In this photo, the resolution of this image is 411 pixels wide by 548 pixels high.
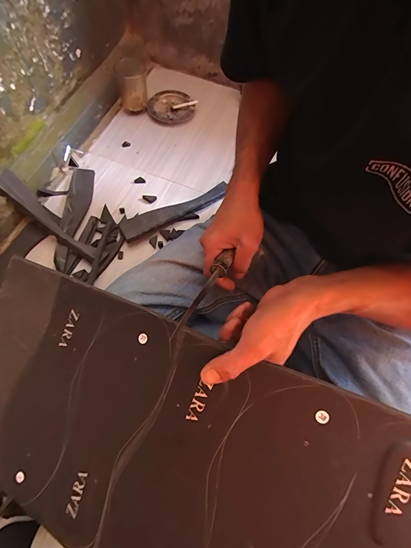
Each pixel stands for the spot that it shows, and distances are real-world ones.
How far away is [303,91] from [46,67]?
524 millimetres

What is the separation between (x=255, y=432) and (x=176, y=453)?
0.079 metres

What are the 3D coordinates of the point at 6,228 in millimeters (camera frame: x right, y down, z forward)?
(-375, -85, 546)

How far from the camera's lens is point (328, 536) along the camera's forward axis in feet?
0.768

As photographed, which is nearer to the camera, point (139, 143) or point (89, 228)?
point (89, 228)

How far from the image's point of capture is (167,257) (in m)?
0.408

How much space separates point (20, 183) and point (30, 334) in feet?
1.127

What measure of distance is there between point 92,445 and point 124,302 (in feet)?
0.502

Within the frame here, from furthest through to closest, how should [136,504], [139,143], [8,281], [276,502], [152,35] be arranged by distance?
[152,35] → [139,143] → [8,281] → [136,504] → [276,502]

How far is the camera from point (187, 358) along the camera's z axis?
0.912ft

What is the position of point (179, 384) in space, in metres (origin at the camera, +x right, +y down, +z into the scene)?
(-0.025, 0.106, 0.279)

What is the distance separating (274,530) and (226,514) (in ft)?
0.134

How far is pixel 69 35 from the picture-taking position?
0.591 metres

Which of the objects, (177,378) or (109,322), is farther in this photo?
(109,322)

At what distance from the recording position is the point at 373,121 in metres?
0.317

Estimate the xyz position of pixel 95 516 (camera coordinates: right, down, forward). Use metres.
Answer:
(-0.109, 0.241, 0.288)

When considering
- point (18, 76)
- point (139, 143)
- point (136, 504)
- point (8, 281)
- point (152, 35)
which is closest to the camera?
point (136, 504)

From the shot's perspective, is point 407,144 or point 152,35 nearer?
point 407,144

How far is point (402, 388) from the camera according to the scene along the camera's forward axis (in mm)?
324

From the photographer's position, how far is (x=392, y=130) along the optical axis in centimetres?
30.9

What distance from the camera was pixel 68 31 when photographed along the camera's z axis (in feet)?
1.922

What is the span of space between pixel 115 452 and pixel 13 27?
0.656 metres

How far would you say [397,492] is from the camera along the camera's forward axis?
0.748ft
